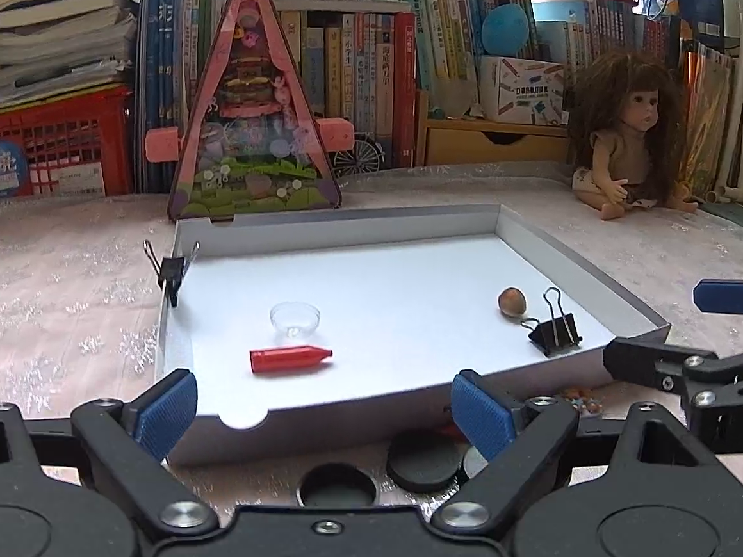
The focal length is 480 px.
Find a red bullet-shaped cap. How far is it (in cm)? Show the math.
Pixel: (289, 358)
Opposite edges: (251, 362), (332, 354)
Span in pixels = √((332 - 251)² + (362 - 354)²) = 81 px
Real span ≈ 4.6 cm
Depth = focal length · real span / span in pixels = 480 · 4.6 / 81 = 27.3 cm
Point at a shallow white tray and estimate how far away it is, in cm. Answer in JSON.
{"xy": [403, 286], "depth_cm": 35.8}
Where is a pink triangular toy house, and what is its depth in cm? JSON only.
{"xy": [253, 145], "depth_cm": 48.9}
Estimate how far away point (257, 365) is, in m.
0.259
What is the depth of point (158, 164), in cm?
56.1
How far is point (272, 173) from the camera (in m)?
0.500
